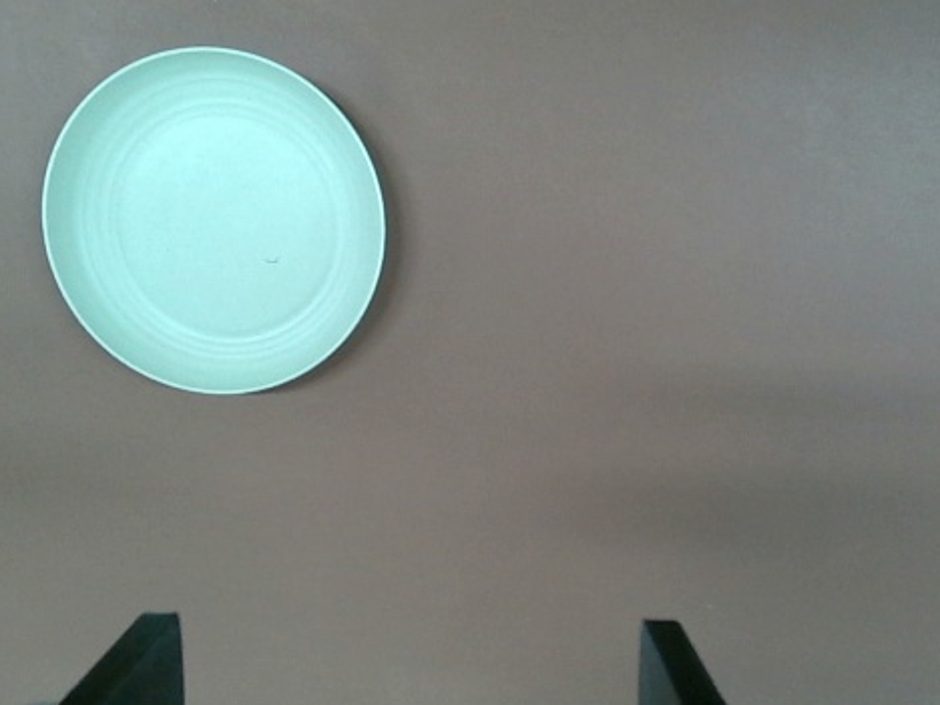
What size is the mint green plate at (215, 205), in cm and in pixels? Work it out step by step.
Physical size ≈ 22.8 cm
Edge pixels: (213, 49), (213, 392)
Size in the image = 392 - 49 = 343 px
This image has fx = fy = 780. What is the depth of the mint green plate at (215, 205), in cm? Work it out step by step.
Distance = focal length · physical size / size in the image = 780 · 22.8 / 343 = 51.8 cm
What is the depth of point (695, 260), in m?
0.540
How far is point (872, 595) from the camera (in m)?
0.584
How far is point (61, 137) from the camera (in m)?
0.498
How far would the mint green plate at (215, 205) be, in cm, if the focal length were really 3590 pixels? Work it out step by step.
Distance = focal length · physical size / size in the image = 3590 · 22.8 / 343 = 238.6 cm
